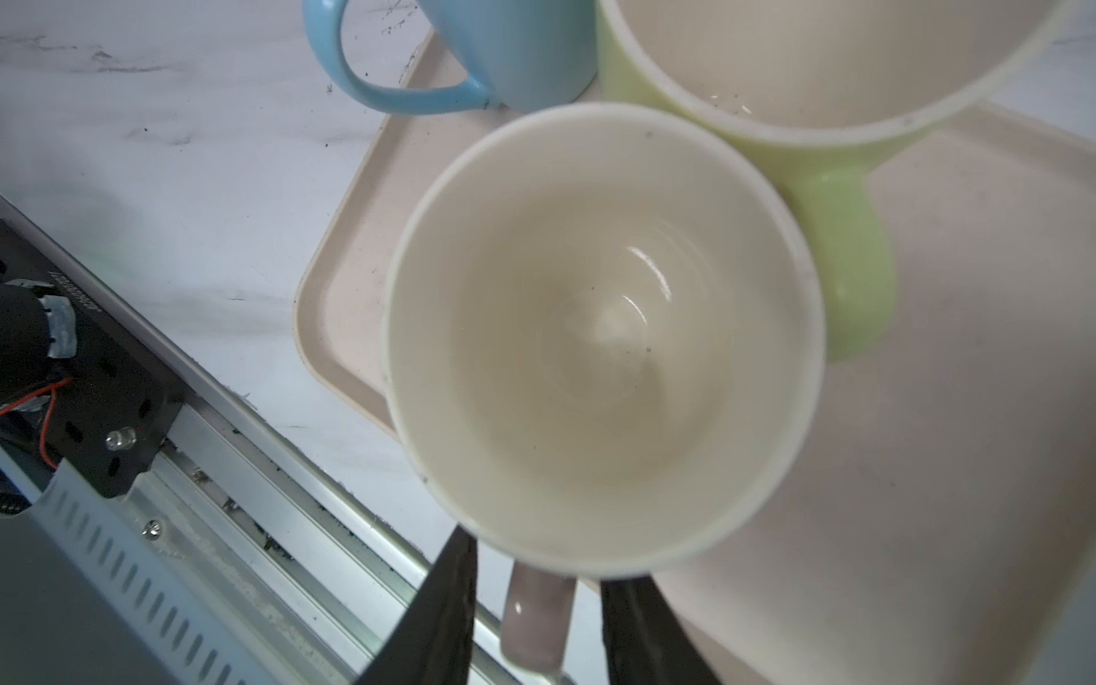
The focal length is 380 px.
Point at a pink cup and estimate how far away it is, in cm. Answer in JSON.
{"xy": [597, 332], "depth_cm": 14.8}
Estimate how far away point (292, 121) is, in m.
0.21
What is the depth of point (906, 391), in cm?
14.8
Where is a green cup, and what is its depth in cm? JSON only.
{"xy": [854, 266], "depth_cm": 7.4}
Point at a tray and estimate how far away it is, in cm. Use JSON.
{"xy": [949, 475], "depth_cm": 14.4}
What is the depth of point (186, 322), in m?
0.22
